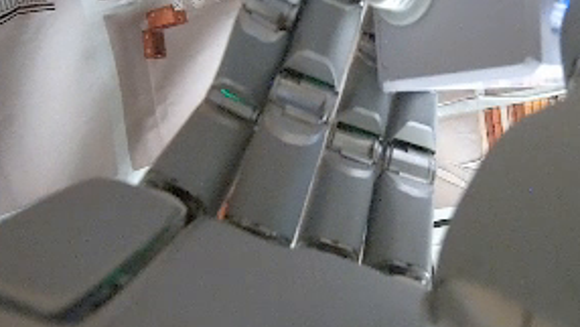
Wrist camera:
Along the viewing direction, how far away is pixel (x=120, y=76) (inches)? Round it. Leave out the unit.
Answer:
24
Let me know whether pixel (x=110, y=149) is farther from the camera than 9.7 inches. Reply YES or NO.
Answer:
YES
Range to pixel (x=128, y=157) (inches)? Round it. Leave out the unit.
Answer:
24
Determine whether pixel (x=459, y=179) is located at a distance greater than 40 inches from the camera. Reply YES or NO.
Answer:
NO
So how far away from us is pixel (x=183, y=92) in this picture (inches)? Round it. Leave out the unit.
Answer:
24
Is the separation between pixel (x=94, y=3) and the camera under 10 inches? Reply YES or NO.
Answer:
NO
